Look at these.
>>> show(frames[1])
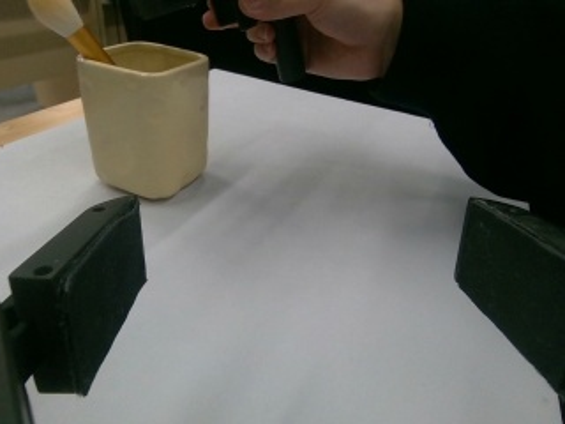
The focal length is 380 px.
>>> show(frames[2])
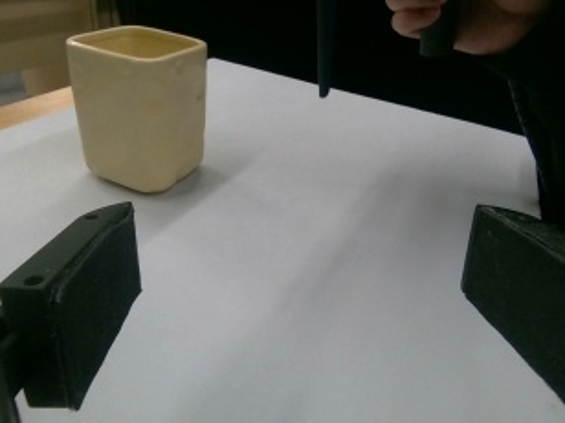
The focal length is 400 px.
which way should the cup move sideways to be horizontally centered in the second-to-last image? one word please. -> right
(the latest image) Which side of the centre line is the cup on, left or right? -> left
